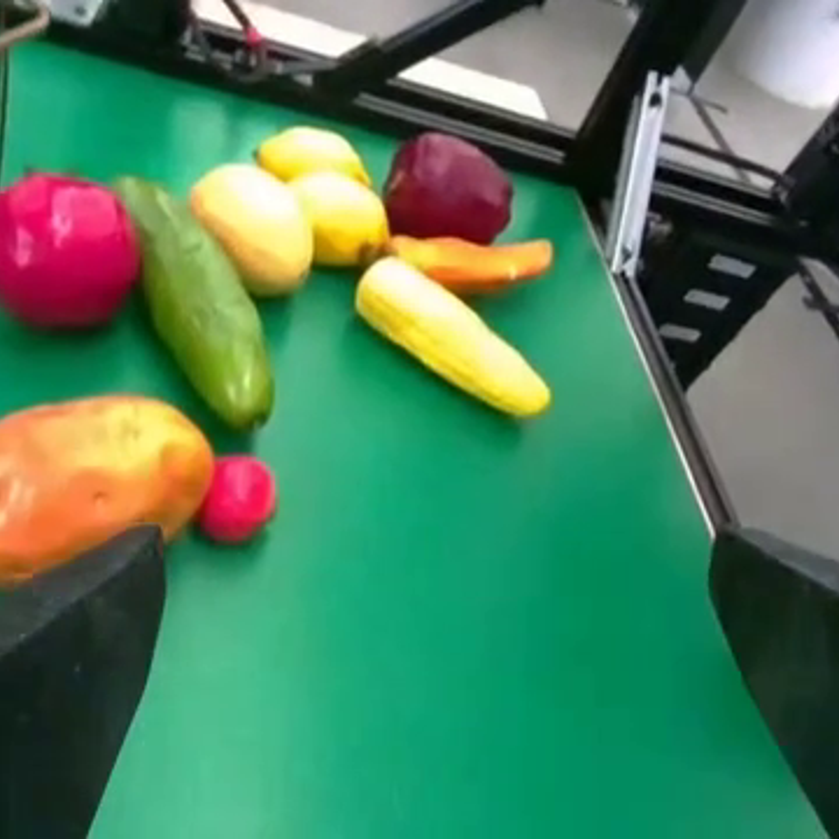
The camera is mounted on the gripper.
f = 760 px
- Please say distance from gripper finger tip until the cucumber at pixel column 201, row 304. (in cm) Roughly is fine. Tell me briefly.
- The distance from the fingertips to the cucumber at pixel column 201, row 304 is 27 cm.
